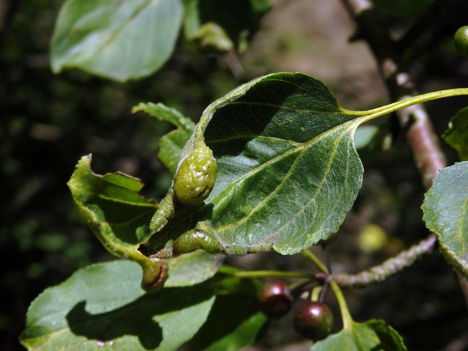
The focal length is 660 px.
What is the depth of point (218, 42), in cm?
21.7
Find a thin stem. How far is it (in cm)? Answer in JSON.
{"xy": [387, 265], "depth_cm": 16.8}
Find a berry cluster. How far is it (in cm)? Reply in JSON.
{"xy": [304, 314], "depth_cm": 16.2}
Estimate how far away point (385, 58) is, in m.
0.195
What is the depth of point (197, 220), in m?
0.126
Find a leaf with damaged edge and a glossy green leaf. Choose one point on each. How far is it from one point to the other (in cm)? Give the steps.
Leaf with damaged edge: pixel (116, 215), depth: about 14.1 cm
Glossy green leaf: pixel (270, 170), depth: about 13.6 cm
Gap across the image: about 3.4 cm
Depth gap = 14.1 - 13.6 = 0.5 cm
Straight-line distance = sqrt(gap across the image^2 + depth gap^2) = sqrt(3.4^2 + 0.5^2) = 3.4 cm
